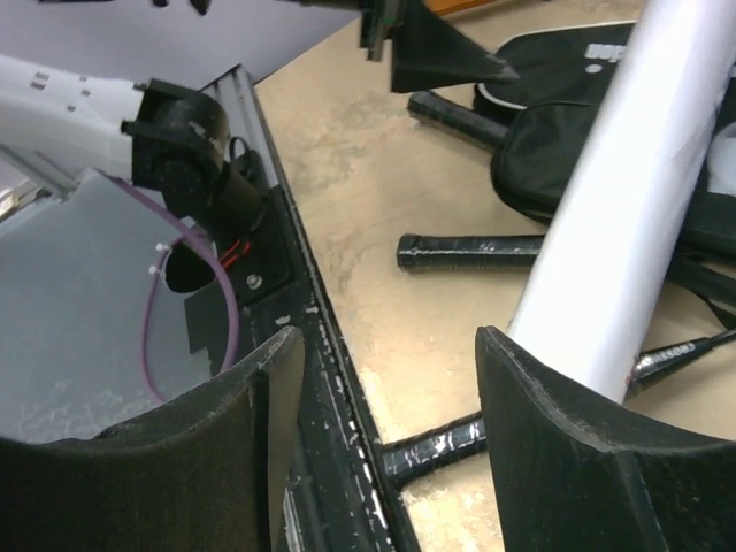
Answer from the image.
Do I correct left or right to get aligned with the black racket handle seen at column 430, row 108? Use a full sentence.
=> To bring the tool in line with the black racket handle seen at column 430, row 108, nudge it right.
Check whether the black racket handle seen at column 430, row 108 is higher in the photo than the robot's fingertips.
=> Yes.
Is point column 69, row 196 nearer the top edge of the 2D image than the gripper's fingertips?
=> Yes.
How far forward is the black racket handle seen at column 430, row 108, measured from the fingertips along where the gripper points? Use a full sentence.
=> The approach depth from the fingertips to the black racket handle seen at column 430, row 108 is about 32.7 centimetres.
